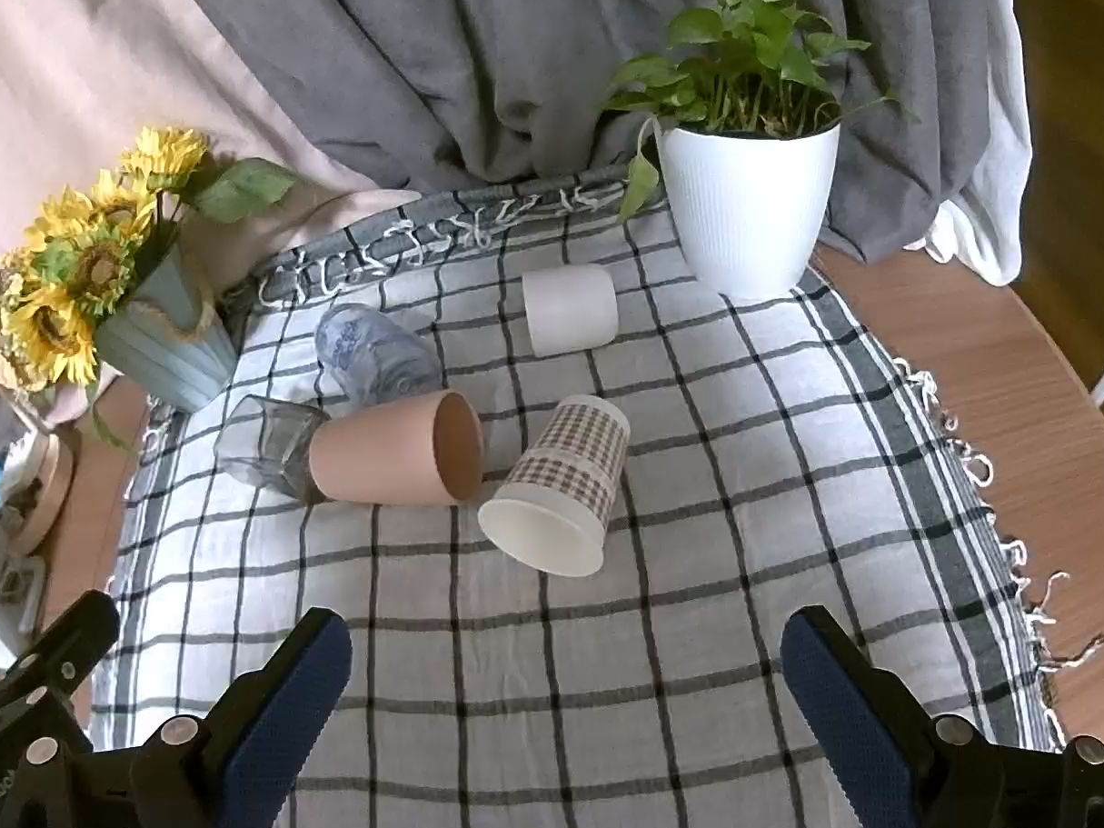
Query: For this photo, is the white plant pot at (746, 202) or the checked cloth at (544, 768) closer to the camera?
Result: The checked cloth
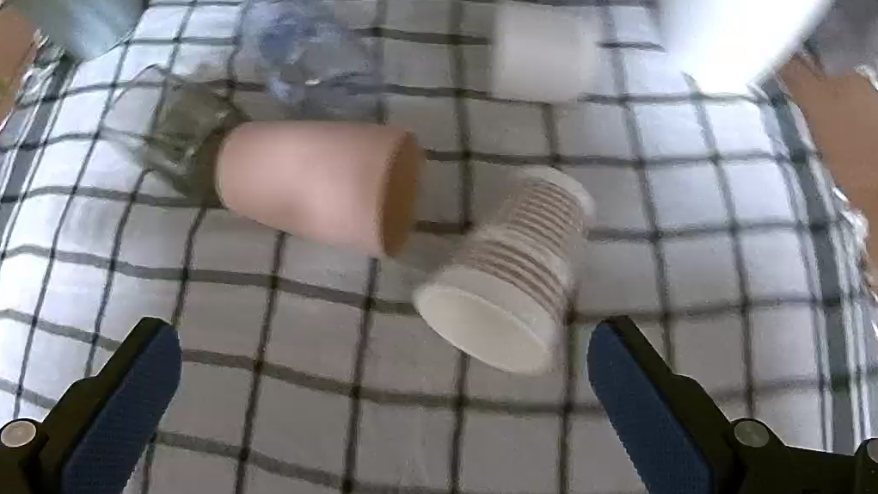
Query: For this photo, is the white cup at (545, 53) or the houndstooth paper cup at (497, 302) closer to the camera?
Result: The houndstooth paper cup
